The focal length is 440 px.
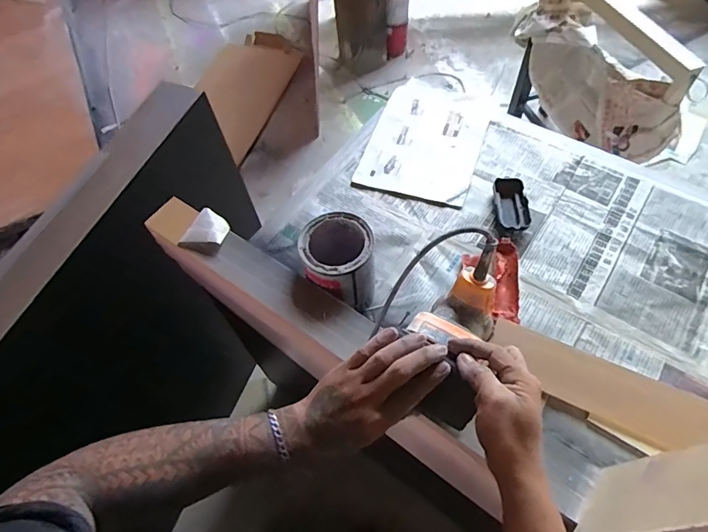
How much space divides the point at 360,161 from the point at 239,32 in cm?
207.2

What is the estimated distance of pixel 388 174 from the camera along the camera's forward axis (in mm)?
836

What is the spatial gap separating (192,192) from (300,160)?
116.8 centimetres

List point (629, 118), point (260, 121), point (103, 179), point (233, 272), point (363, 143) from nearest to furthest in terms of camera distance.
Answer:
point (233, 272), point (103, 179), point (363, 143), point (629, 118), point (260, 121)

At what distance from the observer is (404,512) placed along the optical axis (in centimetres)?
108.4

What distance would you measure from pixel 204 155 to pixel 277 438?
0.620 meters

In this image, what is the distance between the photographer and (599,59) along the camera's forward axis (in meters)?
1.400

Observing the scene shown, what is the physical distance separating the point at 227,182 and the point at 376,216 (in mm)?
377

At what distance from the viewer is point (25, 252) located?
2.278ft

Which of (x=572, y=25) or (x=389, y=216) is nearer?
(x=389, y=216)

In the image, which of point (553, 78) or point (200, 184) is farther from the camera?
point (553, 78)

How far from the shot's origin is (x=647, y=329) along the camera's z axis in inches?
25.60

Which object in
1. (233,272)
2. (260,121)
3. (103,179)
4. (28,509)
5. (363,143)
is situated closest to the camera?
(28,509)

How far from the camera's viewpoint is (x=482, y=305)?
1.643 ft

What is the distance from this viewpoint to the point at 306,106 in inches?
80.57

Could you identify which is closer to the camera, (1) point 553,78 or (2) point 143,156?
(2) point 143,156

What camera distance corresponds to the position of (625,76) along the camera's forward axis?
1315 mm

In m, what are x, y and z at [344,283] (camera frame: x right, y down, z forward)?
(-0.013, 0.024, 0.600)

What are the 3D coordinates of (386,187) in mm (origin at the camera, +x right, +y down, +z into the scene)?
(61, -145, 822)

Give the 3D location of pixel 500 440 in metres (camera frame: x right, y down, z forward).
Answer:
(0.128, 0.153, 0.389)

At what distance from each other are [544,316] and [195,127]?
2.329ft

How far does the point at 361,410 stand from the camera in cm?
43.3

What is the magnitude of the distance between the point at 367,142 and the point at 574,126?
1.023 metres
